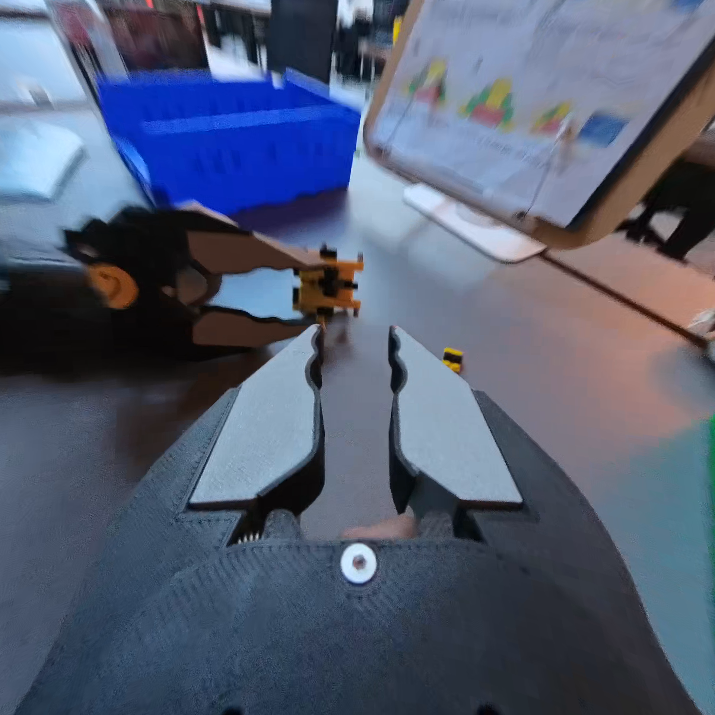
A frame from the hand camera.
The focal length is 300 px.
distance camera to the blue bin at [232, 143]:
344 millimeters
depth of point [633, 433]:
244 millimeters
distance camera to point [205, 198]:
371 millimeters
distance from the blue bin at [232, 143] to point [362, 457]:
373 millimeters
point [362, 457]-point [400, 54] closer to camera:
point [362, 457]
